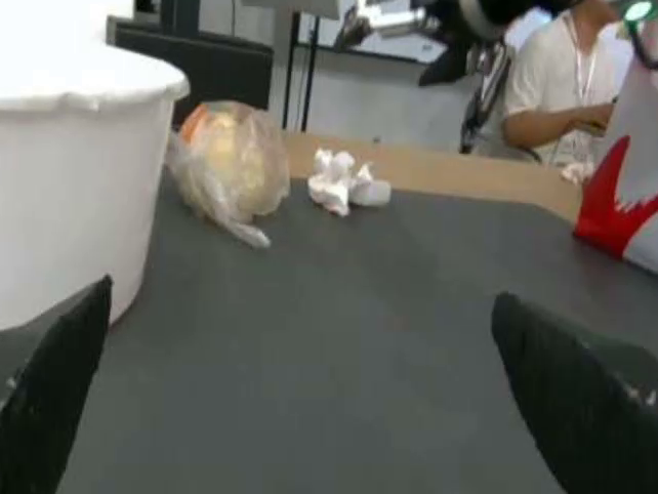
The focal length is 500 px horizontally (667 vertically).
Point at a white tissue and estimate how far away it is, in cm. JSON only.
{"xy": [332, 186], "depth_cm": 45.5}
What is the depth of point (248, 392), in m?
0.229
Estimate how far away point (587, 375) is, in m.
0.092
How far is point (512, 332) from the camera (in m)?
0.115
